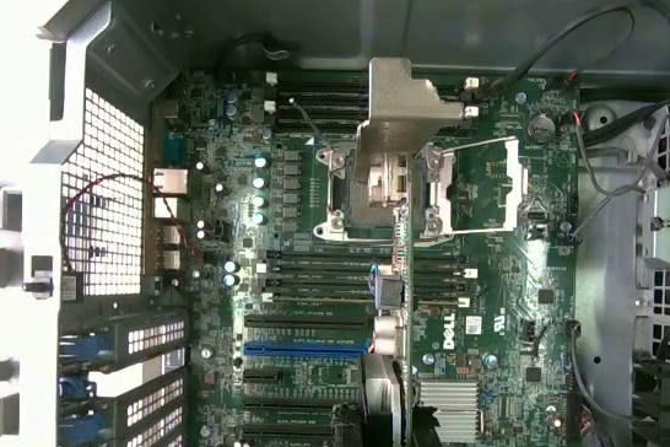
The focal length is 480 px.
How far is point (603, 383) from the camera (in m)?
0.37
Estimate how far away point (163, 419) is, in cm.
31.5
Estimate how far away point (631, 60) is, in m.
0.33
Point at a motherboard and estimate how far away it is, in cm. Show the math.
Pixel: (288, 254)
Edge pixels: (183, 275), (573, 270)
Span in pixels = sqrt((573 - 183)^2 + (275 - 270)^2) = 390 px
Physical span: about 28.8 cm
Distance from the camera = focal length * physical span / span in pixels = 480 * 28.8 / 390 = 35.4 cm
